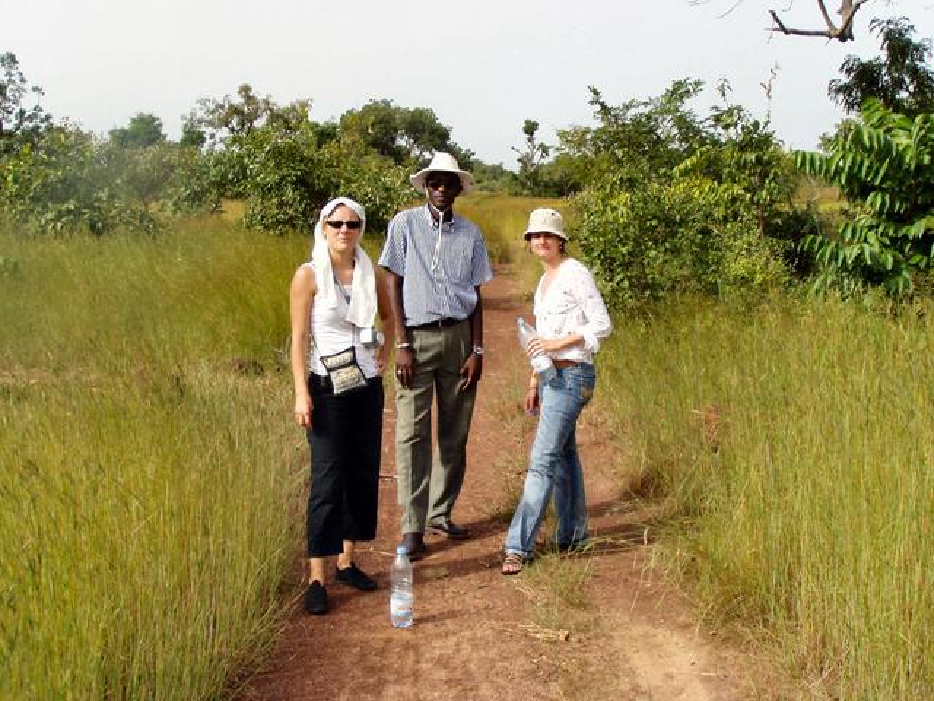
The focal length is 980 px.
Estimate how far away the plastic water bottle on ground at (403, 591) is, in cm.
443.4
